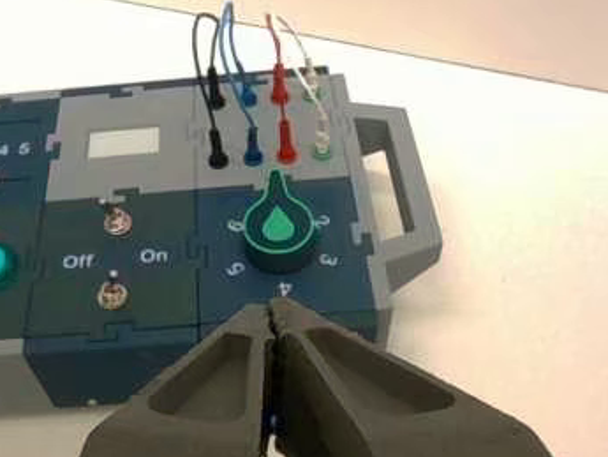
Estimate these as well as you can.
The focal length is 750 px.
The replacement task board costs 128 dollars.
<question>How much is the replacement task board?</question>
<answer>It costs 128 dollars.</answer>
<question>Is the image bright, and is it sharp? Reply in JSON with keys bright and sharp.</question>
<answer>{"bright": true, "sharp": false}</answer>
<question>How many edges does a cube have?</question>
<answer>Twelve edges</answer>
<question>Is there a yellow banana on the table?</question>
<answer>No, there is no banana in view.</answer>
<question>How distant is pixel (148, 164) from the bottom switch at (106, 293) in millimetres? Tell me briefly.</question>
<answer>Roughly 101 mm.</answer>
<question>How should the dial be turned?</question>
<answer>Grip its sides and twist gently</answer>
